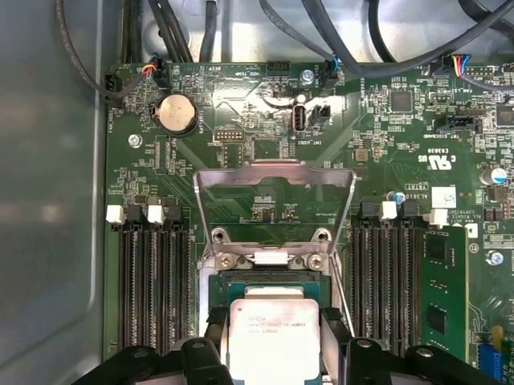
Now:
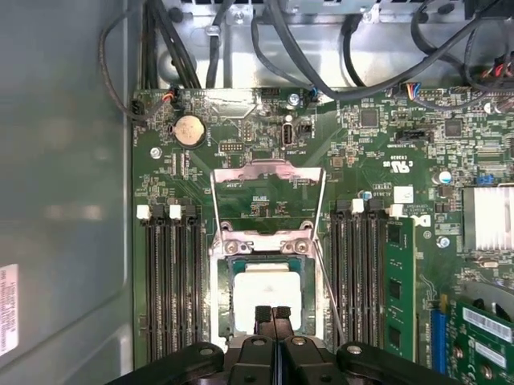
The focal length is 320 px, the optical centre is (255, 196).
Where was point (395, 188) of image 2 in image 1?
[433, 188]
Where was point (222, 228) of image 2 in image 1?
[214, 236]
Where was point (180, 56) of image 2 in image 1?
[168, 25]
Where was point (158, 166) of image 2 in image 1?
[138, 157]
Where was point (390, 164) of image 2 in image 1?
[427, 158]
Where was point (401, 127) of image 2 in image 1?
[442, 112]
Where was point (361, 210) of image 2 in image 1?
[393, 216]
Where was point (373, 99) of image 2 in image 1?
[405, 78]
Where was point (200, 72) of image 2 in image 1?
[193, 45]
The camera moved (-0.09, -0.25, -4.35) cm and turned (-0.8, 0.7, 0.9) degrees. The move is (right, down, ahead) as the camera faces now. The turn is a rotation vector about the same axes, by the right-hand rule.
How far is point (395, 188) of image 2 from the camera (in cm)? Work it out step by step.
Match in image 1: (433, 188)
Lens distortion: small
Corrected for the turn = (433, 188) rotated by (0.8, -0.7, -0.9) degrees = (428, 181)
Parallax in x = 428 - 395 = 33 px
Pixels from centre = 428 - 255 = 173 px
Depth = (focal length * move right - pixels from centre * move ahead) / parallax = (320 * (-0.09) - 173 * (-4.35)) / 33 = (-28.8 - (-752.55)) / 33 = 723.75 / 33 = 21.9 cm
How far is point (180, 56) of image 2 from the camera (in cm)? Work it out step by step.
Match in image 1: (168, 25)
Lens distortion: small
Corrected for the turn = (168, 25) rotated by (0.8, -0.7, -0.9) degrees = (160, 20)
Parallax in y = 20 - 56 = -36 px
Pixels from centre = 20 - 196 = -176 px
Depth = (focal length * move down - pixels from centre * move ahead) / parallax = (320 * (-0.25) - (-176) * (-4.35)) / (-36) = (-80 - 765.6) / (-36) = -845.6 / (-36) = 23.5 cm
